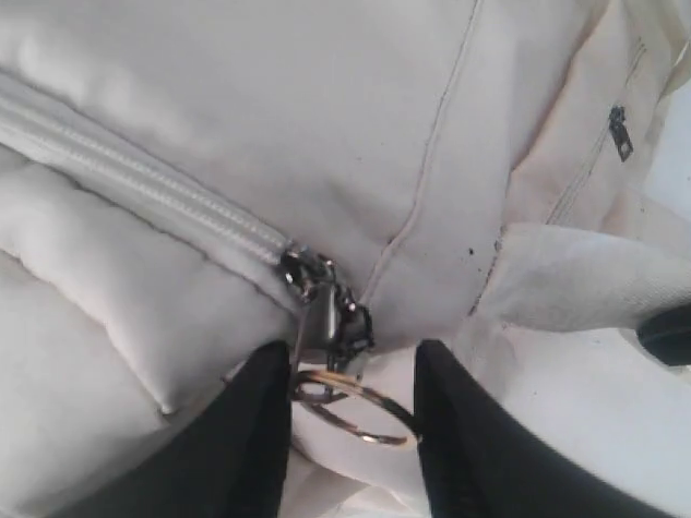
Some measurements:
Input: What is the distance between the camera and the spot at 443,412? Report lengths in meters. No need to be exact.
Output: It's 0.08 m away.
Input: What's the distance from my viewpoint to the spot at 687,426? Report lengths in meters. No need to be exact.
Output: It's about 0.31 m away.
Input: camera to the spot at 478,450 distance pls
Report lengths in meters. No need to be exact.
Output: That's 0.07 m.
Input: For the log: distance between the spot at 478,450 and the spot at 683,477? Report lengths in meters. No need to be exact.
Output: Straight line: 0.30 m.
